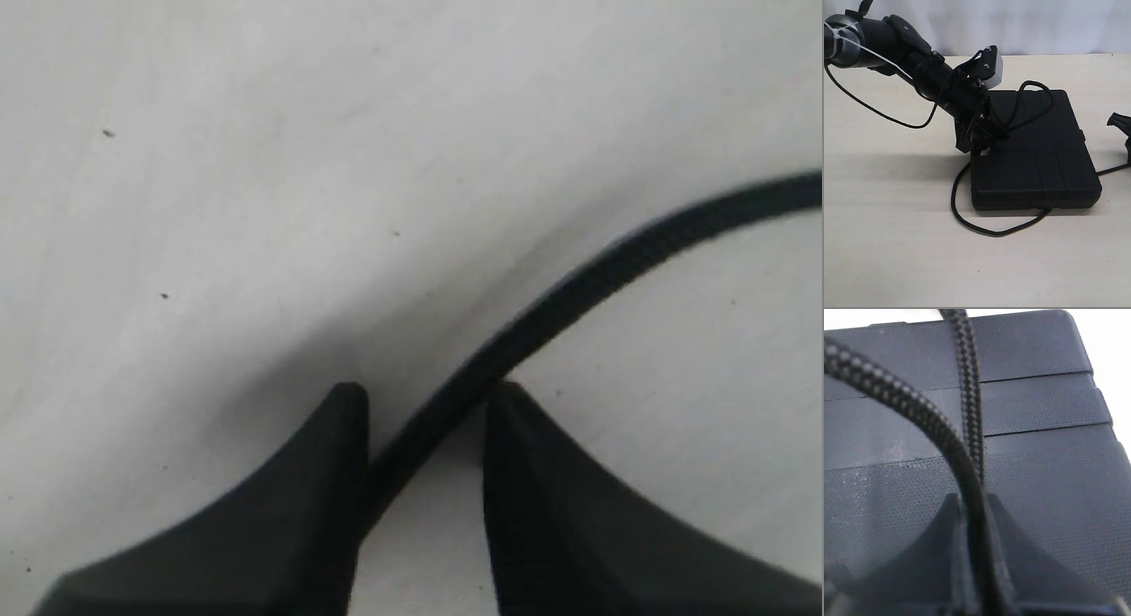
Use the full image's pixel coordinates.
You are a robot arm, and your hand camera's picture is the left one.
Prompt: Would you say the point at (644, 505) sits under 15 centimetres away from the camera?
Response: yes

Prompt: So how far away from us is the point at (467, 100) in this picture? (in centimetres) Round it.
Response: 11 centimetres

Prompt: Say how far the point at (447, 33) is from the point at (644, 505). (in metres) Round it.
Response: 0.08 metres

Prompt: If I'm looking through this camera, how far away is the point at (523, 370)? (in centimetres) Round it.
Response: 12 centimetres

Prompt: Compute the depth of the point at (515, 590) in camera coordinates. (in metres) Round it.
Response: 0.09 metres

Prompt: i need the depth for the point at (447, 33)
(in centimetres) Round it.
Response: 11 centimetres

